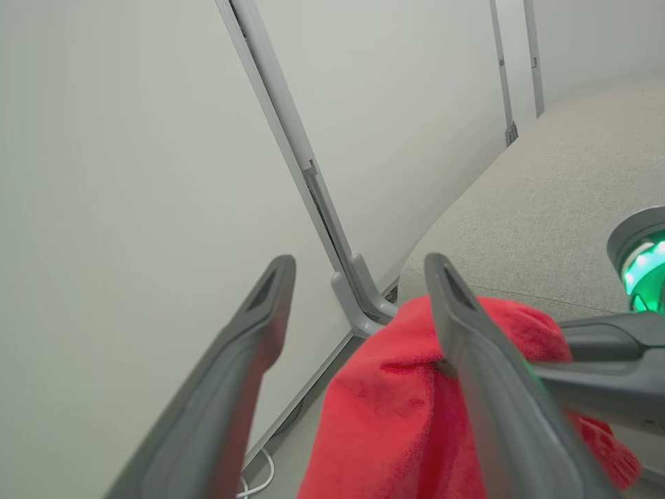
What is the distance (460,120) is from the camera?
1.149 m

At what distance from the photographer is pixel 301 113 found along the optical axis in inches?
27.92

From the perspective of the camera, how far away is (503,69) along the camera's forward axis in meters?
1.347

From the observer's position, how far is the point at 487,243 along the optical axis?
1.594 ft

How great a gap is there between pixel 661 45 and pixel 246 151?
4.281 ft

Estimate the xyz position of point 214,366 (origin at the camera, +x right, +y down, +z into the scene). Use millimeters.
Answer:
(-24, 23, 71)

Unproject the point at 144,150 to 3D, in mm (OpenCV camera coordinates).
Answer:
(-279, -148, 525)

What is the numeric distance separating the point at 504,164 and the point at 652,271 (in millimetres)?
653

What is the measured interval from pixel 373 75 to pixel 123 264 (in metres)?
0.688

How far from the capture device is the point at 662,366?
93 millimetres

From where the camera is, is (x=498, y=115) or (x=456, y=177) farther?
(x=498, y=115)

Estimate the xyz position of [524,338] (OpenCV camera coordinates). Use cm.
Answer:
(6.7, 3.1, 11.2)

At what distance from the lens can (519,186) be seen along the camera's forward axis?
571 mm

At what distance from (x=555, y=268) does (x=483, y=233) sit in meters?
0.132

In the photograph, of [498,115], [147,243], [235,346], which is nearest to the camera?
[235,346]

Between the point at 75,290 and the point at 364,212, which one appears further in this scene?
the point at 364,212

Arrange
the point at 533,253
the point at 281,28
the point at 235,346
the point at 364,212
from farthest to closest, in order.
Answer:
the point at 364,212, the point at 281,28, the point at 533,253, the point at 235,346

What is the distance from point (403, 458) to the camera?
0.381 ft

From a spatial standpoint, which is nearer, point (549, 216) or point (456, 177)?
point (549, 216)

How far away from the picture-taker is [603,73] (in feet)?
3.526

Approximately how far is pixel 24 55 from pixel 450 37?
3.588 ft

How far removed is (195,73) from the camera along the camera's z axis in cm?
56.1

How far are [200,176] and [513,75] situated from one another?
1388 mm
